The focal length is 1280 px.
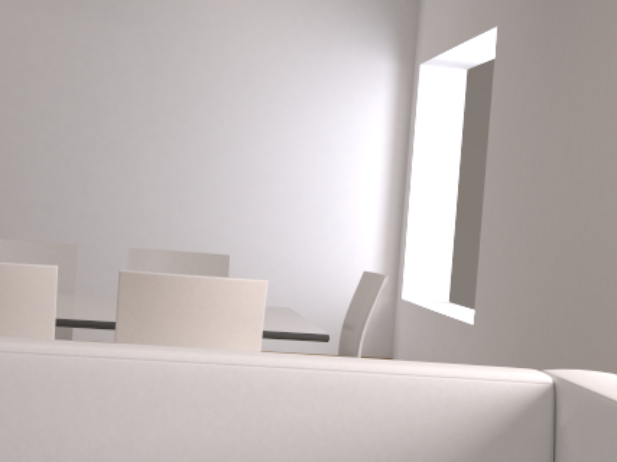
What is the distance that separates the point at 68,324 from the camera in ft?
14.8

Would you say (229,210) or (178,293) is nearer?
(178,293)

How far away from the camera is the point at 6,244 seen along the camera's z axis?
6079mm

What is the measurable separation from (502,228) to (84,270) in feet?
13.2

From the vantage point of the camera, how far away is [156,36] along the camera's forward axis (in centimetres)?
1047

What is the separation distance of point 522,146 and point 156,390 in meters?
5.27

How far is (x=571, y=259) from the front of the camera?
6.44 meters

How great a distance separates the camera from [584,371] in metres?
2.70

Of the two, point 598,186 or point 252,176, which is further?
point 252,176

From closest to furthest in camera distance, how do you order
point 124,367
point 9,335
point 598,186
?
point 124,367 → point 9,335 → point 598,186

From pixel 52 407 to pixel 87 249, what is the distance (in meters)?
8.09

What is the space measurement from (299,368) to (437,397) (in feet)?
0.93

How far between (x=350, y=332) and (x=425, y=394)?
110 inches

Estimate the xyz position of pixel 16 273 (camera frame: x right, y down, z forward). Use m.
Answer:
(-0.90, 0.13, 4.05)

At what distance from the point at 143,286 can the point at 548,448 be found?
6.11 feet

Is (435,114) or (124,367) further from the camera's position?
(435,114)

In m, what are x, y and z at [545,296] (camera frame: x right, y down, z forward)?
(1.27, 0.35, 6.81)

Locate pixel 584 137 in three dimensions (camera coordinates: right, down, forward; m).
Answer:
(1.39, -0.47, 6.39)

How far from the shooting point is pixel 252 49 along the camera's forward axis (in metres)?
10.6

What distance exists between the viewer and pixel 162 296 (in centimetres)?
412

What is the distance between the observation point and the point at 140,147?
1047 cm

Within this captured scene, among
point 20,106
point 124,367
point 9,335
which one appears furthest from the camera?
point 20,106

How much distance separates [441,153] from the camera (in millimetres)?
10557
